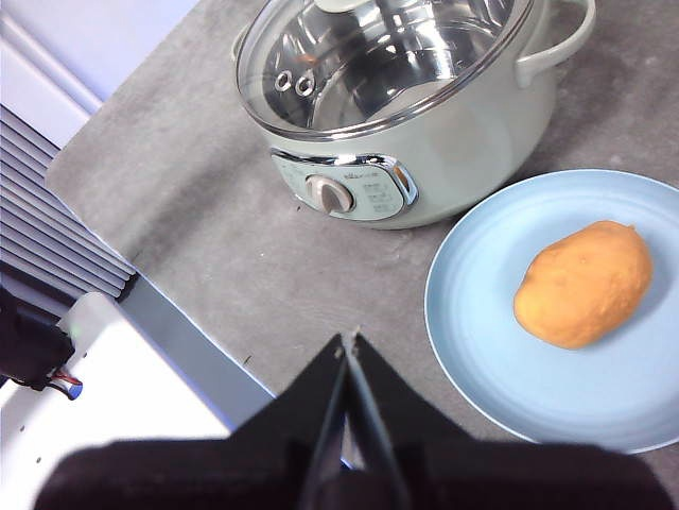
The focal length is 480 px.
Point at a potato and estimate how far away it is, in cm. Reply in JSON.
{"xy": [582, 284], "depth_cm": 28.6}
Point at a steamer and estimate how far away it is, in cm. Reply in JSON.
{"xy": [468, 138], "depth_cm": 32.8}
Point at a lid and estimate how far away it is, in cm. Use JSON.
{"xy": [349, 74], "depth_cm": 47.4}
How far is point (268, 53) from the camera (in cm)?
42.1
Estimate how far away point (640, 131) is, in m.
0.38
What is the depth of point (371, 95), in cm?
48.5
